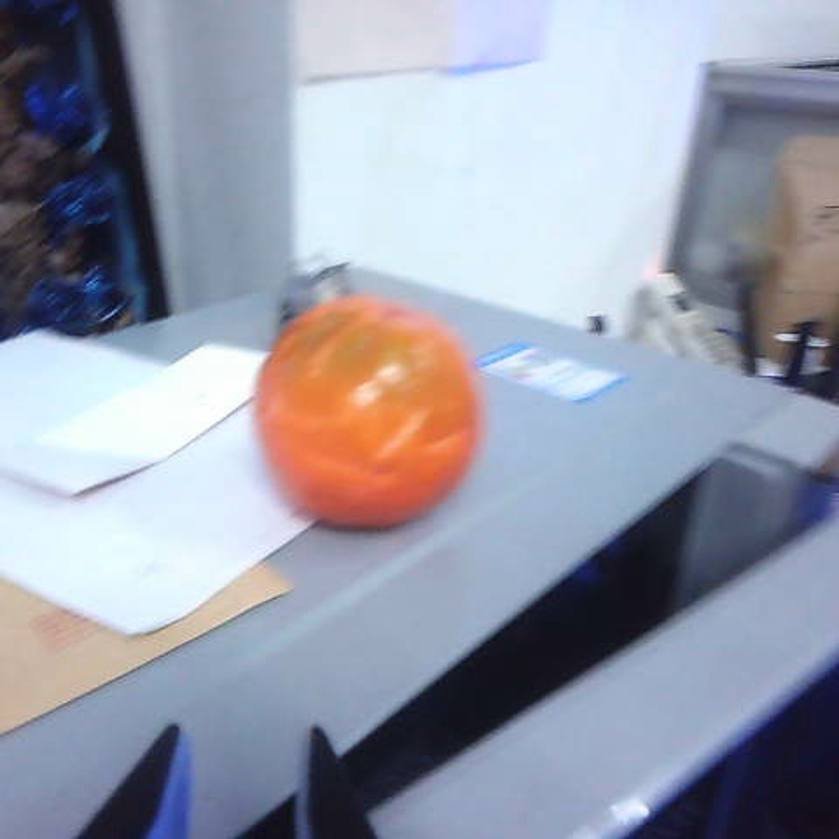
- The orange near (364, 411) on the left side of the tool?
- Nope.
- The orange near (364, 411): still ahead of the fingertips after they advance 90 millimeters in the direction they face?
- Yep.
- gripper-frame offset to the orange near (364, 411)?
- 20 millimeters right, 30 millimeters down and 138 millimeters forward.
